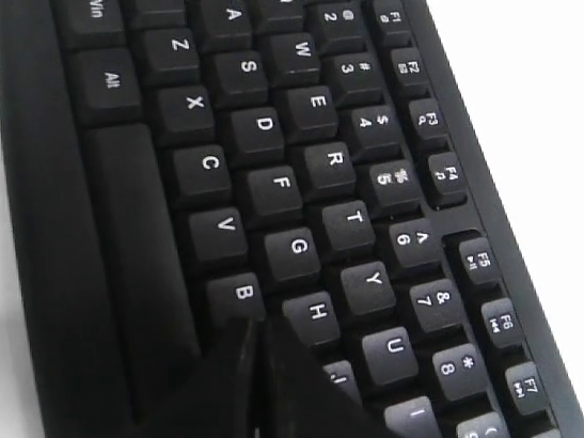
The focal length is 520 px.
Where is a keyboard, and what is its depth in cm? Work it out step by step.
Pixel: (218, 160)
Edge pixels: (17, 256), (520, 256)
Apparent span = 520 - 17 = 503 px
Actual span: about 15.0 cm
Depth = focal length * actual span / apparent span = 520 * 15.0 / 503 = 15.5 cm
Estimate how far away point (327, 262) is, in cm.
15.3
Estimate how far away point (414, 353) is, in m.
0.150
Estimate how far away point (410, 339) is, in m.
0.151
